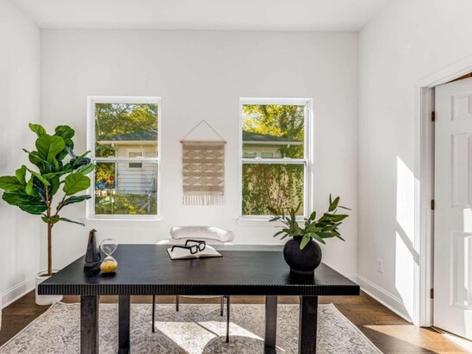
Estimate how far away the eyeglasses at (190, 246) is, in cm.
193.0
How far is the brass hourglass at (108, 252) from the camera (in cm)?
154.8
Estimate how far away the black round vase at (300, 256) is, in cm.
152.1
